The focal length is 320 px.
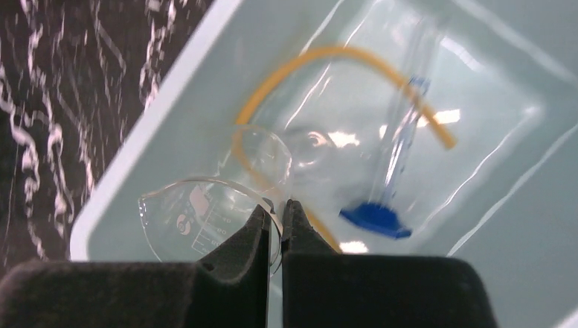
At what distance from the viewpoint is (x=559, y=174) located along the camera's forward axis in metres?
0.245

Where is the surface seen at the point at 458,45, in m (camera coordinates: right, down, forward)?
(0.134, -0.094, 0.252)

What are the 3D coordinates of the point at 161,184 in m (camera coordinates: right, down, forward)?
(-0.083, 0.013, 0.213)

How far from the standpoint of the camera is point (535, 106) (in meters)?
0.244

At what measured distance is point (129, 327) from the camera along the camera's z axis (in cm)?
3.0

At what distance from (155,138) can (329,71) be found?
162 millimetres

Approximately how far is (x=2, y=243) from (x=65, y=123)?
173 millimetres

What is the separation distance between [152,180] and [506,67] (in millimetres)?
271

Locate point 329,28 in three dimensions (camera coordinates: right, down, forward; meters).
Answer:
(0.035, -0.114, 0.272)

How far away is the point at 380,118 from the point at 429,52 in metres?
0.064

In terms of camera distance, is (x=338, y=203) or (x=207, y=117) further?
(x=338, y=203)

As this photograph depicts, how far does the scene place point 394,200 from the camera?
0.275 meters

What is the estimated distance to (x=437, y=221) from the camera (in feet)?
0.883

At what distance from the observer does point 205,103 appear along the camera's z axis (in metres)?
0.206

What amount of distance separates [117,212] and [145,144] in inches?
1.79

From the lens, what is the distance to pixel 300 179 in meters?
0.292

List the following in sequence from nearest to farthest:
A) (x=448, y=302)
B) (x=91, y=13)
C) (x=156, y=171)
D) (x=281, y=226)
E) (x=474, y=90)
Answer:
(x=448, y=302), (x=281, y=226), (x=156, y=171), (x=474, y=90), (x=91, y=13)

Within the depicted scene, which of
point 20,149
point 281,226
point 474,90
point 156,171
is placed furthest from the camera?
point 20,149

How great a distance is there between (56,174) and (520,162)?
1.484 ft

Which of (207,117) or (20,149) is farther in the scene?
(20,149)

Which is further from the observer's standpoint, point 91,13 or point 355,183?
point 91,13

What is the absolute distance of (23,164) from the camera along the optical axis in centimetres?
36.4

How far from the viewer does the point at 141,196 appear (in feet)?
0.645
